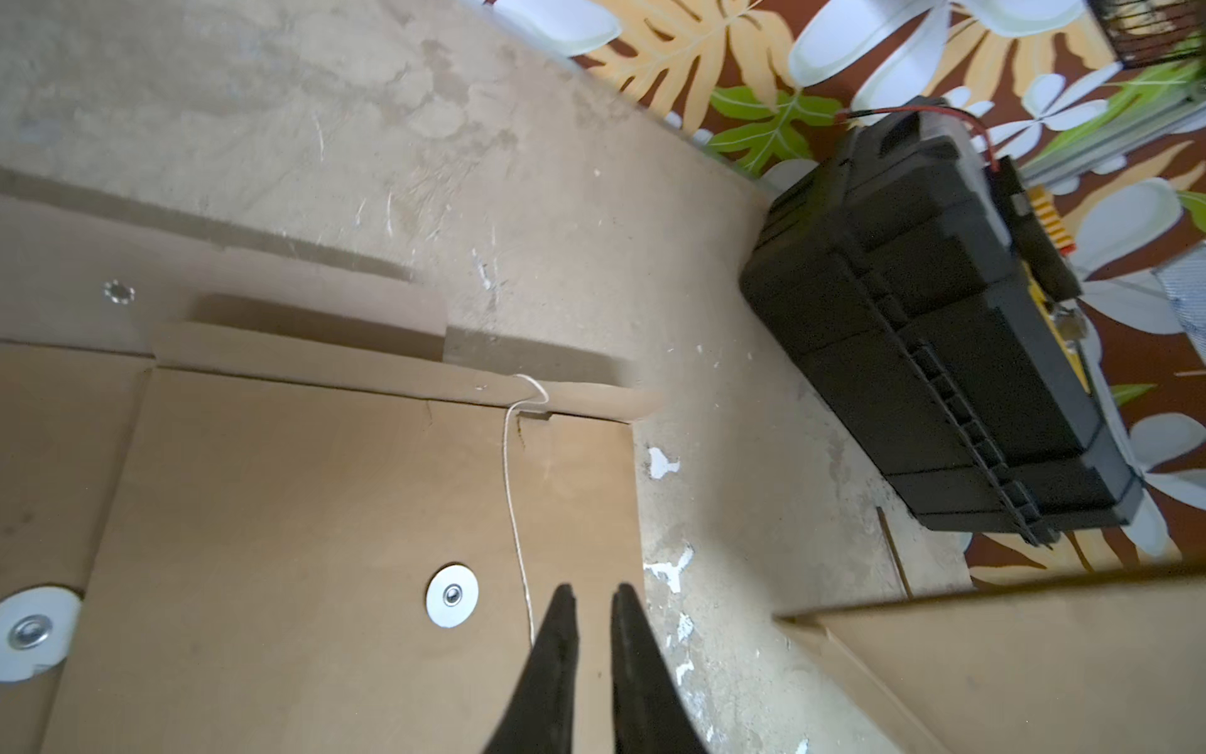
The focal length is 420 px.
[request] I'm about to grab the white closure disc located at <454, 585>. How wide is it, in m? No need to be exact. Number only.
[reply] 0.02
[request] Tell me: the black toolbox located at <885, 281> or the white closure disc located at <454, 585>, which is nearer the camera?
[reply] white closure disc
